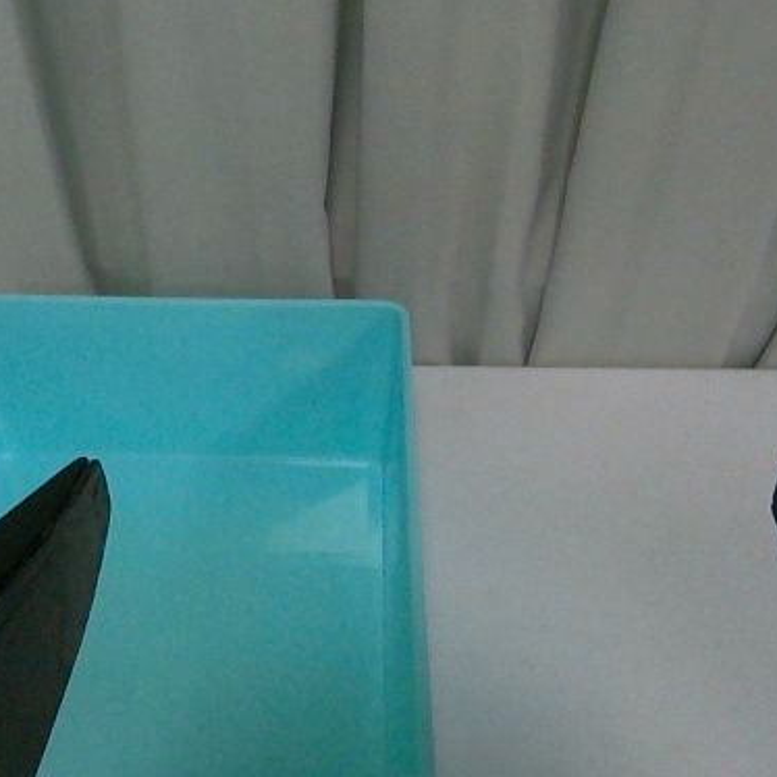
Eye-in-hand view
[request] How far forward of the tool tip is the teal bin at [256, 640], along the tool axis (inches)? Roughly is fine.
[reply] 6 in.
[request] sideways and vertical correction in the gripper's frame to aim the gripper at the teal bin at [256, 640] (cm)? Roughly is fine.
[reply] 5 cm to the left; 25 cm down.
